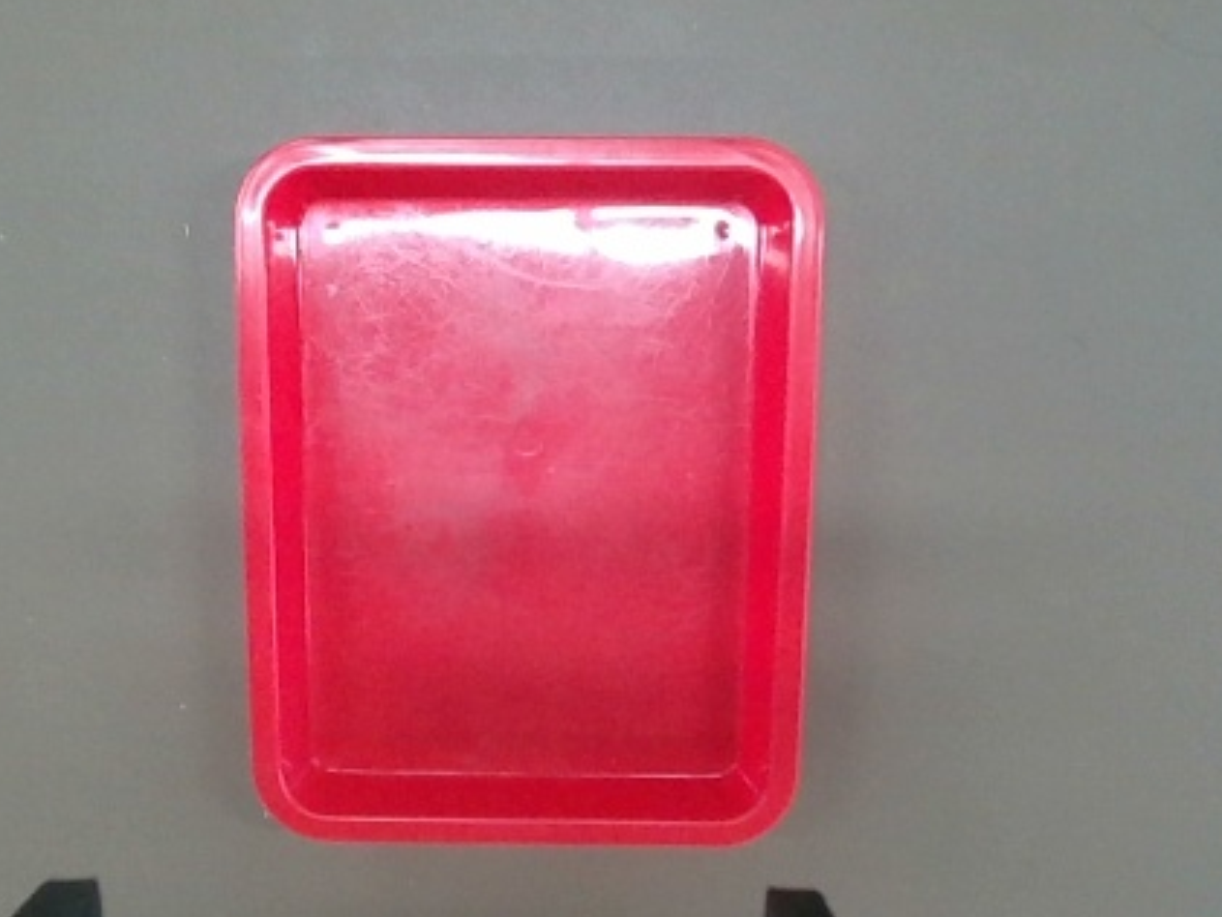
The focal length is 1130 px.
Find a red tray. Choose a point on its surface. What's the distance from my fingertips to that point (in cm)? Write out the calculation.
Where the fingertips would meet: at (444, 912), depth ≈ 16.4 cm
Red tray: at (532, 355), depth ≈ 54.0 cm
Forward = object depth - fingertip depth = 54.0 - 16.4 = 37.6 cm
Right of the fingertips ≈ 1.8 cm
Down from the fingertips ≈ -13.1 cm
Total distance = √(forward² + right² + down²) = √(37.6² + 1.8² + (-13.1)²) = 39.9 cm
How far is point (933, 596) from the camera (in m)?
0.555
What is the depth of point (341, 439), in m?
0.548
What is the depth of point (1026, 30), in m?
0.513
